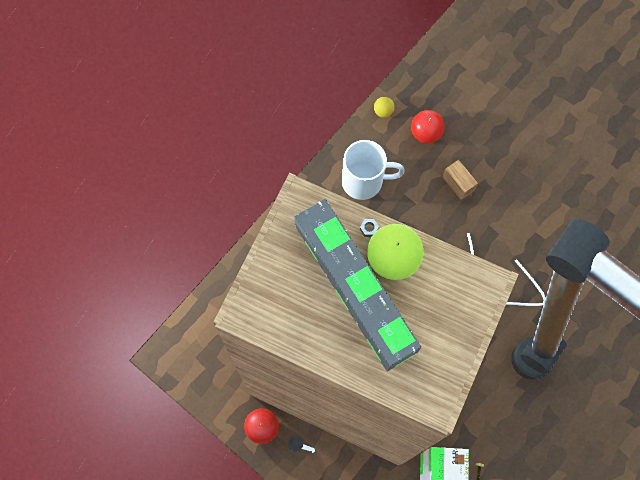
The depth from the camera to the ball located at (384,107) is 1.80 metres.
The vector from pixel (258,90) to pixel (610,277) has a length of 1.80 metres.
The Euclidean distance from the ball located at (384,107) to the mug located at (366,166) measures 0.12 metres.
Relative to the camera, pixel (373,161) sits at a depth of 1.78 metres.
